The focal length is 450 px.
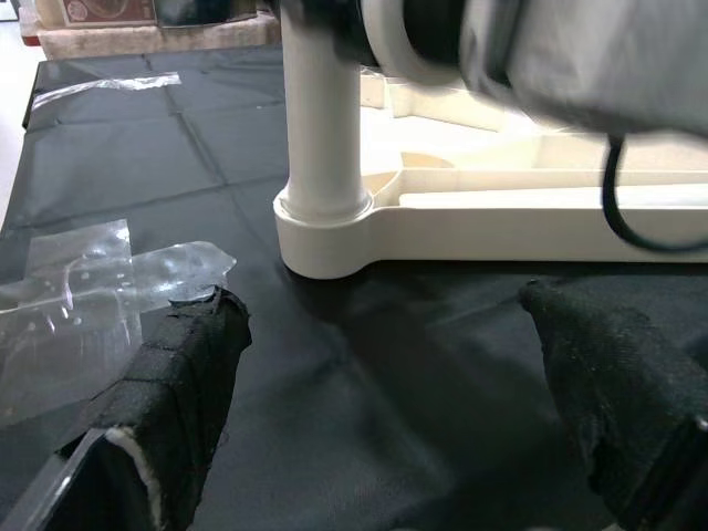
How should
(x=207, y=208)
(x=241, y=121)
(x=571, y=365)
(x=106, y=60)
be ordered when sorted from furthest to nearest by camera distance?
(x=106, y=60) → (x=241, y=121) → (x=207, y=208) → (x=571, y=365)

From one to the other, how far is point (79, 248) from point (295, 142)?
0.15 m

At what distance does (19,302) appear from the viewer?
0.750ft

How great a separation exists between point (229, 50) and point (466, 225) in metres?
0.71

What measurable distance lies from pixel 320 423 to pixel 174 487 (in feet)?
0.36

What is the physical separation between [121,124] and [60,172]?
4.57 inches

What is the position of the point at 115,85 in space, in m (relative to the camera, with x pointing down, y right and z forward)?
(-0.235, -0.307, 0.575)

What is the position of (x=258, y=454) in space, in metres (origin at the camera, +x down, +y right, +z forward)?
(0.067, -0.035, 0.162)

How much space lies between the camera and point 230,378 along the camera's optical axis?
0.294 feet

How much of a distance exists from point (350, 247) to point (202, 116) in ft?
1.02

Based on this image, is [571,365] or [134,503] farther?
[571,365]

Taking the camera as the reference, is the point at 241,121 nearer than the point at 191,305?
No

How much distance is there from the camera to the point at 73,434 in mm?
59

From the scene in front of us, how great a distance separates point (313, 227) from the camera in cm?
23.5

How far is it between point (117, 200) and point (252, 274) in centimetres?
14.0

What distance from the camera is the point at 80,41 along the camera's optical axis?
3.255ft

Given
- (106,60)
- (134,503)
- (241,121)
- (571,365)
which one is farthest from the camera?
(106,60)

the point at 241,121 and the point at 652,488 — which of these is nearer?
the point at 652,488

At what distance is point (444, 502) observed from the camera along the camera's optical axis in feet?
0.50

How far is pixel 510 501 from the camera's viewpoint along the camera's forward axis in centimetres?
15.5

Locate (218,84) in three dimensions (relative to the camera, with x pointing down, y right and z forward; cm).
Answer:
(-24.0, -17.8, 58.5)

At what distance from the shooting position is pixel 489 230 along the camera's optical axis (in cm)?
25.2

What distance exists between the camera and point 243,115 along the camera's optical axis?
472 mm
